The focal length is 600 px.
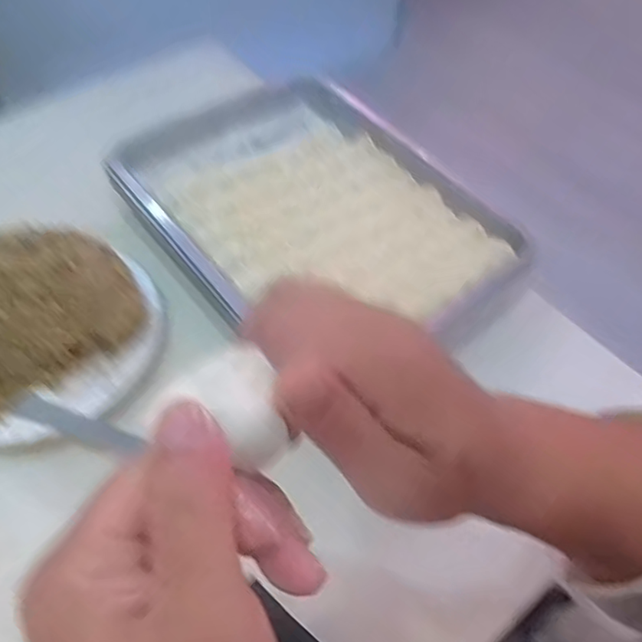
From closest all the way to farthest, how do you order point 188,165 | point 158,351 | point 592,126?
point 158,351 < point 188,165 < point 592,126

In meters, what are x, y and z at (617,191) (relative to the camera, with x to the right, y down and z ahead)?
(0.895, -0.392, 1.800)

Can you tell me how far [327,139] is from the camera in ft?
2.218

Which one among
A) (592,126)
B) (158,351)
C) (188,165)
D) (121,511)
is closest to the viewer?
(121,511)

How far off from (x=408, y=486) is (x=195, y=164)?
0.557 meters

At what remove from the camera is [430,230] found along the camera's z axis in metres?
0.589

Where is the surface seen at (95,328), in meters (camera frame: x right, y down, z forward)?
(-0.196, 0.006, 0.519)

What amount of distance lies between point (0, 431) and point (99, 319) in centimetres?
11.9

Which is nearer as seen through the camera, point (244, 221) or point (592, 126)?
point (244, 221)

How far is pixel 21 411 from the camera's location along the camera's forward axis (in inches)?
19.69

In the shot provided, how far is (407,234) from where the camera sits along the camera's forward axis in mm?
592

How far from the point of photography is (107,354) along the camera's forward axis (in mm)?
534

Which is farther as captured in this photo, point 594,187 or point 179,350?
point 594,187

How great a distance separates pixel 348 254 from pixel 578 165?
155.2 centimetres

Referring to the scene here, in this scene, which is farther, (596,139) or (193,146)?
(596,139)

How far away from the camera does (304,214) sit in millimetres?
615

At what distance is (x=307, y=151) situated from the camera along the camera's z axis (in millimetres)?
661

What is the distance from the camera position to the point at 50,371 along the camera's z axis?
0.518m

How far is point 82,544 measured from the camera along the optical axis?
15.0cm

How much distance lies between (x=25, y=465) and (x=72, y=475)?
39 mm

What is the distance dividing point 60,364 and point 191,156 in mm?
288

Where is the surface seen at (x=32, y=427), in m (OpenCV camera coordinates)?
(-0.236, 0.088, 0.489)
